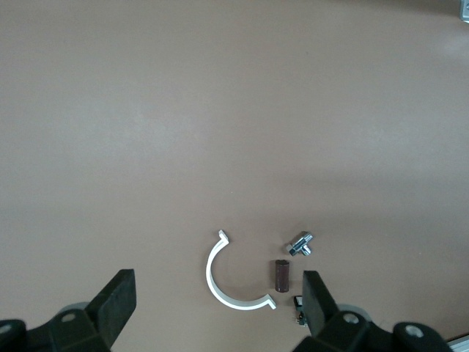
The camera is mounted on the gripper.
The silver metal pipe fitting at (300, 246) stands 2cm high.
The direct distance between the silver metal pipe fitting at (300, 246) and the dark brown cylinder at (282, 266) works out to 6cm.
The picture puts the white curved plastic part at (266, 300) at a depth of 60cm.
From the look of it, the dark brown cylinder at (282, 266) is 58cm from the camera.
